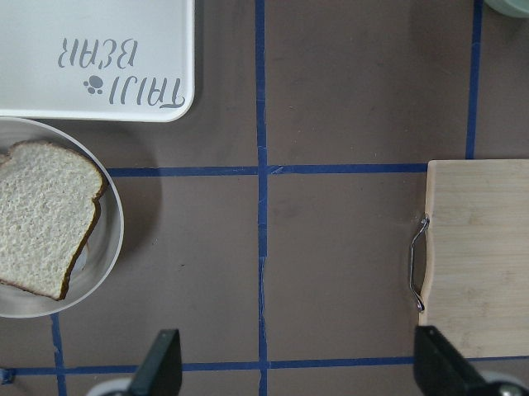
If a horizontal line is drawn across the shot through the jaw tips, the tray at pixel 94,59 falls above it.
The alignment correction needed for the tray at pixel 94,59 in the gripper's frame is 20 centimetres to the left and 18 centimetres up.
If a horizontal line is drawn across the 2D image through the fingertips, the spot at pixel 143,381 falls below it.
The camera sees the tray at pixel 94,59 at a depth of 41 centimetres.
